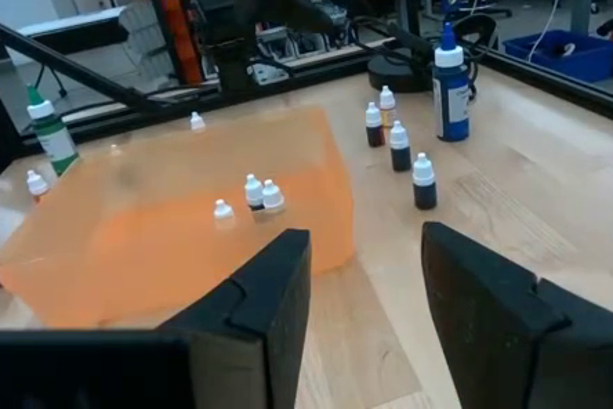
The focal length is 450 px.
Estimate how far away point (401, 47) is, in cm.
71.5
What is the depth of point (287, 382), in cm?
7.4
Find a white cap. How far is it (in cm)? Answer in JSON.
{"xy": [424, 174], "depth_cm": 36.0}
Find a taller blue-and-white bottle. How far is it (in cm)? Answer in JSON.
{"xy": [452, 71], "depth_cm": 43.3}
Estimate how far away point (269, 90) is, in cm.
72.3
